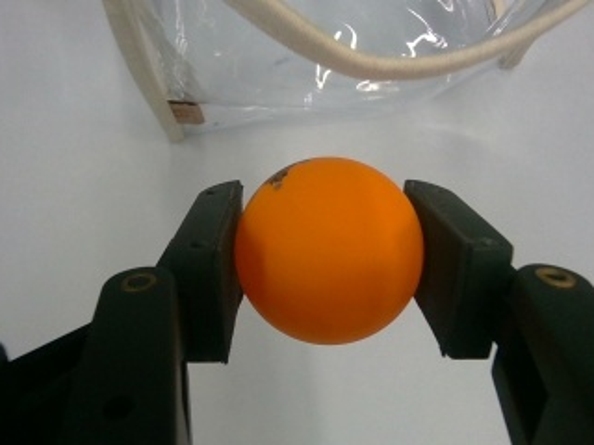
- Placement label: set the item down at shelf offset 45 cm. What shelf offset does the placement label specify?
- The placement label specifies a shelf offset of 45 cm.
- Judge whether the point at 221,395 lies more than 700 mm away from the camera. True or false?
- false
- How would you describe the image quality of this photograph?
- Slightly soft and grainy
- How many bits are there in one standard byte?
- Eight bits
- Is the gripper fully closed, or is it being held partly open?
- The gripper is held partly open, as it is gripping an orange ball.
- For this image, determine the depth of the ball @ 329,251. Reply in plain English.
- The distance from the camera to the ball @ 329,251 comes out to 82 mm.
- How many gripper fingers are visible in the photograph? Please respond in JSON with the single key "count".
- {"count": 2}
